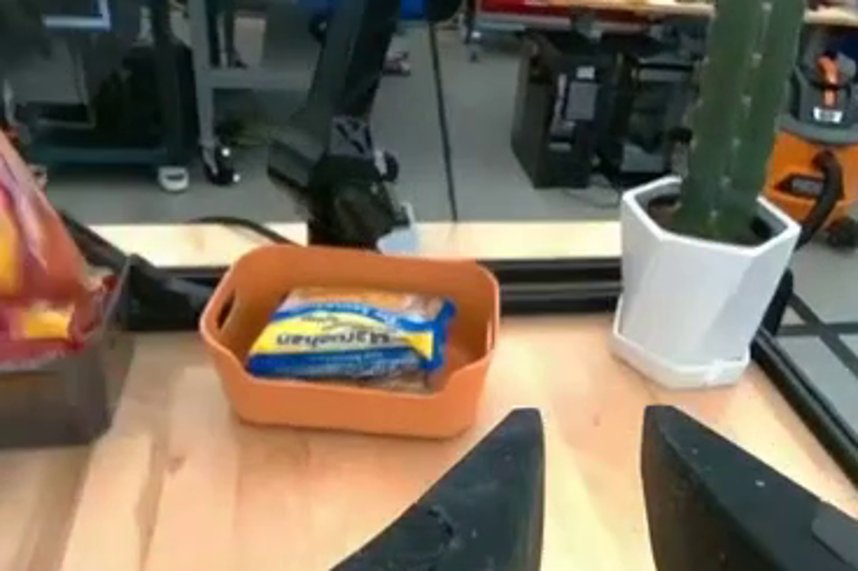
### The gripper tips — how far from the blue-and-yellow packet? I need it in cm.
42.5

